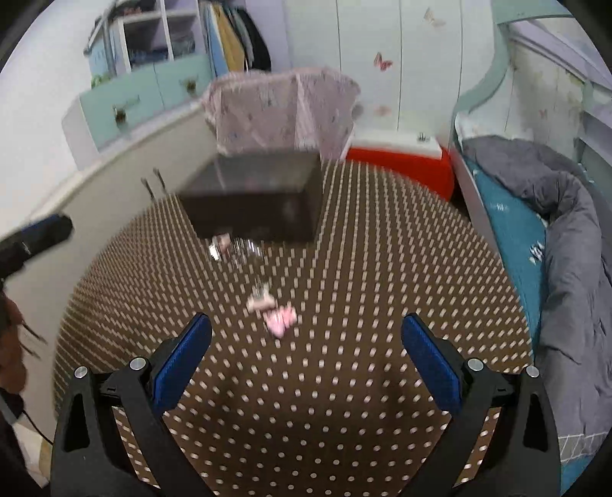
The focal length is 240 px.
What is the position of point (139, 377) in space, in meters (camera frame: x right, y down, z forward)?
(-0.053, 0.041, 0.054)

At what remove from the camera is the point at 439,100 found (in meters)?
1.10

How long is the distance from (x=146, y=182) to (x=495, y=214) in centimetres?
129.2

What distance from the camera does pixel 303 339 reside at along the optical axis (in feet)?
0.55

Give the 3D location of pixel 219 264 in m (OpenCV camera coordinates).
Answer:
(-0.086, 0.015, 0.229)

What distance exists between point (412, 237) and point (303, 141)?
77.6 cm

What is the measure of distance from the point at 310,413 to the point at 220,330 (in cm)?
9.7

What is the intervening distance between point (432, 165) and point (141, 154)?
1.41 metres

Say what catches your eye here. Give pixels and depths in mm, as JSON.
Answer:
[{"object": "box", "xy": [254, 205], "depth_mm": 211}]

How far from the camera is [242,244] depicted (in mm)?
246

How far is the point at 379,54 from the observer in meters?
1.04

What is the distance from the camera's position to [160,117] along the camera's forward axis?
2.484ft

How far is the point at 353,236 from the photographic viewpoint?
0.782 feet

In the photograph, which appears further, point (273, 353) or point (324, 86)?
point (324, 86)

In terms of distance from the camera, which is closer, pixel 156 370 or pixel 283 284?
pixel 156 370

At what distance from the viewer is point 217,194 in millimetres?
209

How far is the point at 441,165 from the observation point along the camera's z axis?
111.0 cm

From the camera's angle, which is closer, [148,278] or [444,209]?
[148,278]
